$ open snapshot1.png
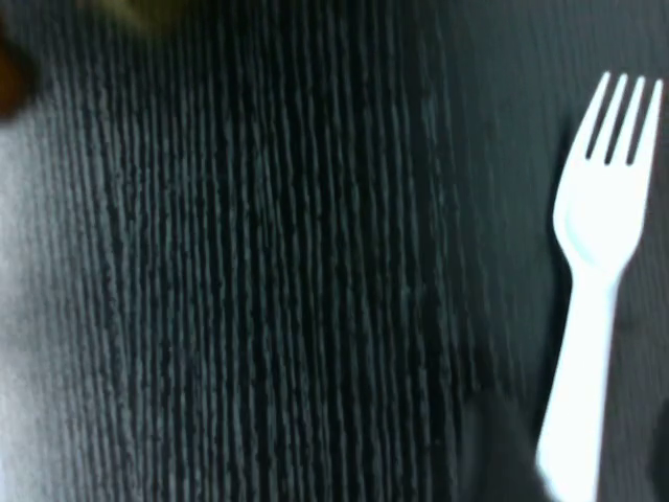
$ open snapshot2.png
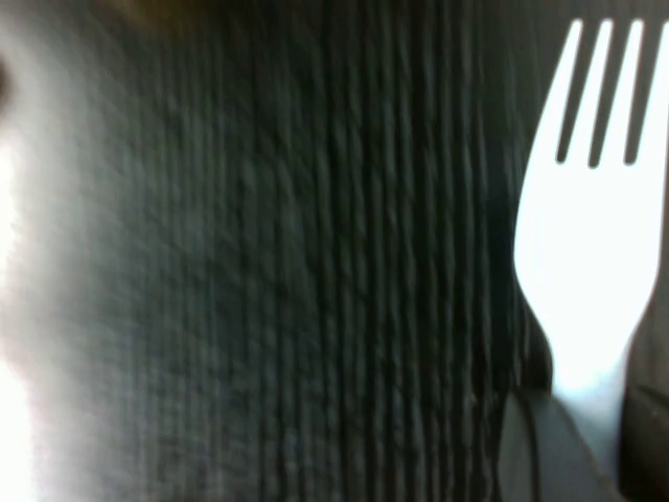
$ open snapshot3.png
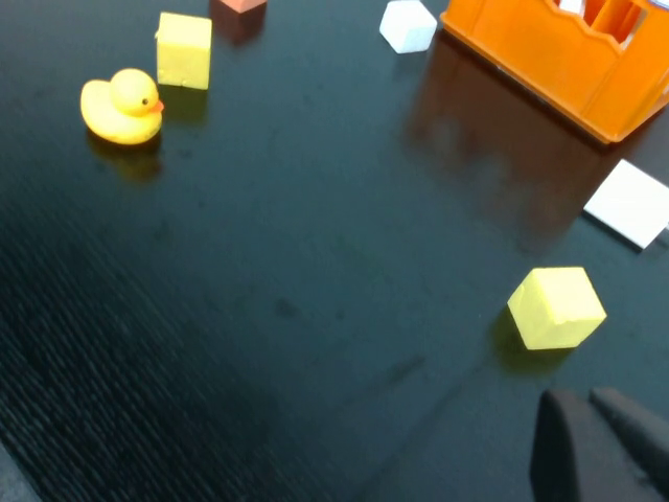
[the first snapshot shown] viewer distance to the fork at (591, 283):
19.6 cm
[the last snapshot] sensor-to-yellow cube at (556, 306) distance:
36.2 cm
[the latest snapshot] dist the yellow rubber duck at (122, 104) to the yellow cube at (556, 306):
28.6 cm
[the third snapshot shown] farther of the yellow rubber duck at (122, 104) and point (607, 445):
The yellow rubber duck at (122, 104)
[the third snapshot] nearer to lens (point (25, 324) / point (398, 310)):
Point (25, 324)
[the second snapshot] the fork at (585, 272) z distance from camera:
14.2 cm
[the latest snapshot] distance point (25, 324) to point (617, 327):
34.9 cm
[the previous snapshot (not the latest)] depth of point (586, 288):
14.2 cm
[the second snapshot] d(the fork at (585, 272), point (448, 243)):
3.1 cm
